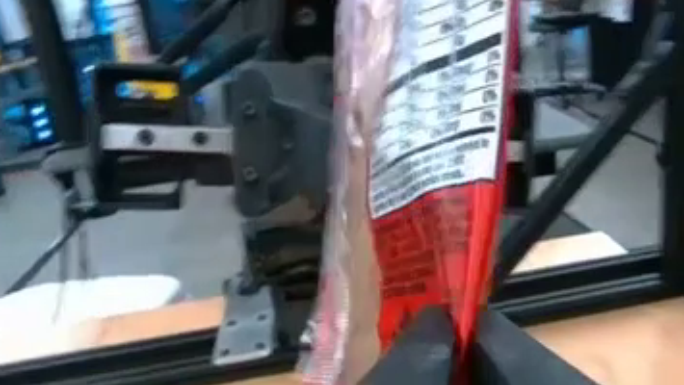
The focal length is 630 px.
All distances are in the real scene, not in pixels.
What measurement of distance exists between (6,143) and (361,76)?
5632mm

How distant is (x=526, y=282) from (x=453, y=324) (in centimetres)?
54.1

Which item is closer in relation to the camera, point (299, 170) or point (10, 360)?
point (299, 170)

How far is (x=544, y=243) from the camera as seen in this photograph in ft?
2.341

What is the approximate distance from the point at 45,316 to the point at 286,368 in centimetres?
77.3

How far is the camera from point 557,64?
5150 millimetres

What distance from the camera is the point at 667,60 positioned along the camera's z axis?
508 millimetres

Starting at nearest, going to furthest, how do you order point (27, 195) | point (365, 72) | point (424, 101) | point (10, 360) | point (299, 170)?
point (424, 101)
point (365, 72)
point (299, 170)
point (10, 360)
point (27, 195)

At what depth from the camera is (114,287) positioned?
1201 millimetres

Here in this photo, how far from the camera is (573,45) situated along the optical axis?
193.03 inches

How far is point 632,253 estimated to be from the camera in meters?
0.625

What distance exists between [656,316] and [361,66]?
1.688 ft

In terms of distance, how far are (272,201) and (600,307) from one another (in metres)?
0.435

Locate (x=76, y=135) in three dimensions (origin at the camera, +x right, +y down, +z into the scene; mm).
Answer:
(-380, -80, 941)

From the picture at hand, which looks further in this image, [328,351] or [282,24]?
[282,24]

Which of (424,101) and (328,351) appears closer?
(424,101)

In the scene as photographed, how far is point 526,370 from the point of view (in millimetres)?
75

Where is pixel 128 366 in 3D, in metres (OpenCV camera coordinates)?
(-0.197, 0.162, 0.588)

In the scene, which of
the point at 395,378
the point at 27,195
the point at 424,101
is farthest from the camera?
the point at 27,195

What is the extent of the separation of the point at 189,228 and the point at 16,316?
89.71 inches

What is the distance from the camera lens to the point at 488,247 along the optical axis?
10.2 centimetres

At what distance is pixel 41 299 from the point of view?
4.161 feet

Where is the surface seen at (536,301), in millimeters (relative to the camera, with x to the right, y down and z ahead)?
(185, 103, 574)
